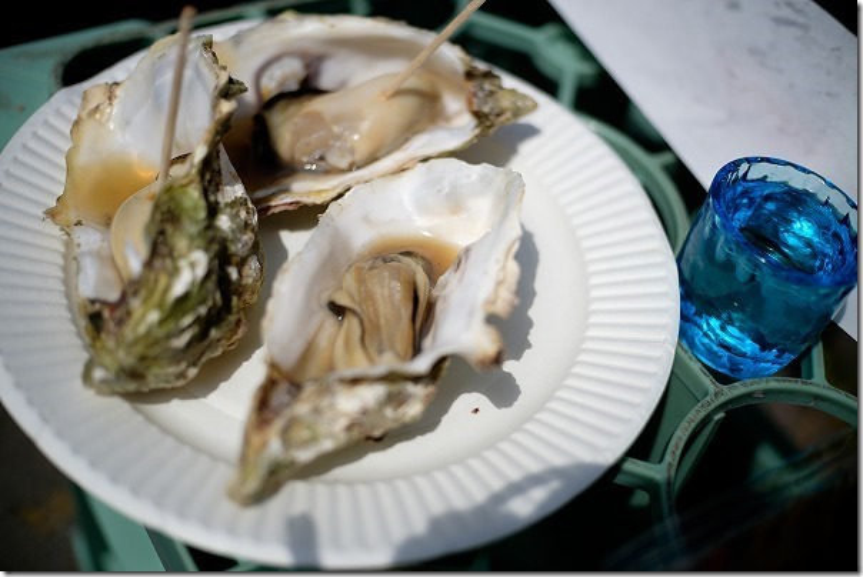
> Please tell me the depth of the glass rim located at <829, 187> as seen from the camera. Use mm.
373 mm
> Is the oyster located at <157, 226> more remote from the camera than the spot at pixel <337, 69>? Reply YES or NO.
NO
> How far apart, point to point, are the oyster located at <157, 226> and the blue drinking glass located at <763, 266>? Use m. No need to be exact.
0.18 m
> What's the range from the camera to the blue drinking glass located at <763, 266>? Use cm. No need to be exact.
35 cm
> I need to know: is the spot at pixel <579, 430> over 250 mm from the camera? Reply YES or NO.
YES
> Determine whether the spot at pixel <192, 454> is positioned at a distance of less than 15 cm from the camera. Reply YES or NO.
NO
